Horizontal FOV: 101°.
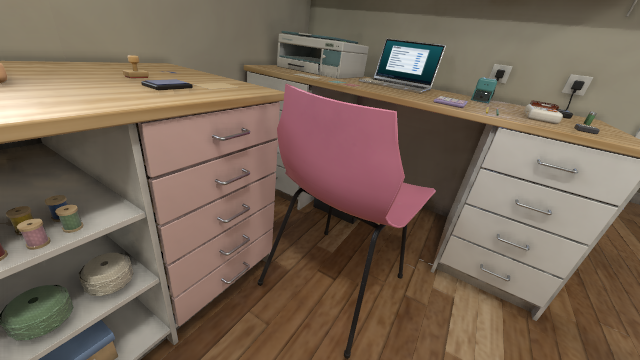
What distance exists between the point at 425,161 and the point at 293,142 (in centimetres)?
119.2

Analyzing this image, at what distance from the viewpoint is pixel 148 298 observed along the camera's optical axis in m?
0.822

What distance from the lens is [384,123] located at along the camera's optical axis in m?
0.584

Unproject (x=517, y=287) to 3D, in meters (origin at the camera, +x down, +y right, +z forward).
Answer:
(0.440, 0.808, 1.084)

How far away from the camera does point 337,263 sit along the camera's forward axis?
1.260 metres

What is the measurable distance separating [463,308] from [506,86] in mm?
1126

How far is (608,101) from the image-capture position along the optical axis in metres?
1.210

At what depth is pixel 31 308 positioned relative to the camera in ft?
1.756

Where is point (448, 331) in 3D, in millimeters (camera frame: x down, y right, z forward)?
(581, 493, 1016)

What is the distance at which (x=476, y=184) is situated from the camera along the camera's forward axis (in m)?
1.035

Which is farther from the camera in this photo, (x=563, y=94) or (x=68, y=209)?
(x=563, y=94)

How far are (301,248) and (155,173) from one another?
86.2 centimetres

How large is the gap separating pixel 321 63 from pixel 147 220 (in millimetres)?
1147

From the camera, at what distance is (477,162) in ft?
3.362

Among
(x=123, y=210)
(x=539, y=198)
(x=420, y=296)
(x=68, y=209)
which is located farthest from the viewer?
(x=420, y=296)

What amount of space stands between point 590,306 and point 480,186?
2.803 feet

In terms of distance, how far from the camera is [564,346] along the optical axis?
1020 mm

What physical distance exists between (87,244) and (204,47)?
3.108 ft

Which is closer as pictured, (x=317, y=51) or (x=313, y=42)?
(x=313, y=42)

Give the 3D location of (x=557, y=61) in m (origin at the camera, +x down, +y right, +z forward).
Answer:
(-0.561, 1.124, 1.254)

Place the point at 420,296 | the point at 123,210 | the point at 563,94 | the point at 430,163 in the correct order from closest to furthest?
the point at 123,210
the point at 420,296
the point at 563,94
the point at 430,163

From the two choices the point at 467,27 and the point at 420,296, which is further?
the point at 467,27

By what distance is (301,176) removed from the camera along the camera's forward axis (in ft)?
2.704
